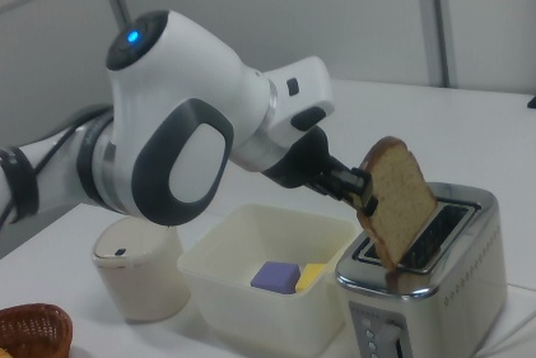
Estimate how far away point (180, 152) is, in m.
0.645
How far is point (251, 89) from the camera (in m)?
0.707
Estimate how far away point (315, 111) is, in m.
0.720
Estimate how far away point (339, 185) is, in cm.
82.3
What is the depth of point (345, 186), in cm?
84.8
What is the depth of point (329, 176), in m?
0.801
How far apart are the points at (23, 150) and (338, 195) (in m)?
0.328
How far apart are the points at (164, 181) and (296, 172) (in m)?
0.174
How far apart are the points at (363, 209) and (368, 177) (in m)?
0.089
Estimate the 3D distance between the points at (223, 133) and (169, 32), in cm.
9.5
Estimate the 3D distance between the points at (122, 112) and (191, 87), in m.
0.062
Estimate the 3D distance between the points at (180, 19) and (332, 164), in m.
0.227
